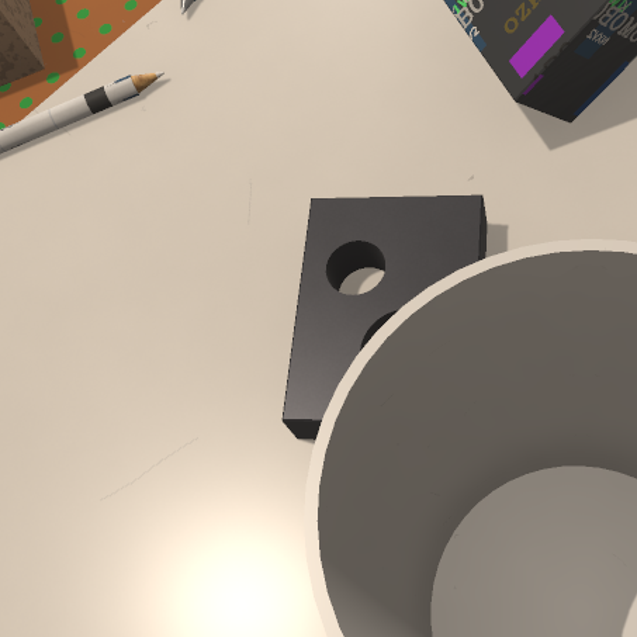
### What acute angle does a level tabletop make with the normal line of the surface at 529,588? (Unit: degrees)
90

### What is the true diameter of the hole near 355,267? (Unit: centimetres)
1.8

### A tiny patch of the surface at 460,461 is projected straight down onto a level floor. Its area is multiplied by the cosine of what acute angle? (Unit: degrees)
89

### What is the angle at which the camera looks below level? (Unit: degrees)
62

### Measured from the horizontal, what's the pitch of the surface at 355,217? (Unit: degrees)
0

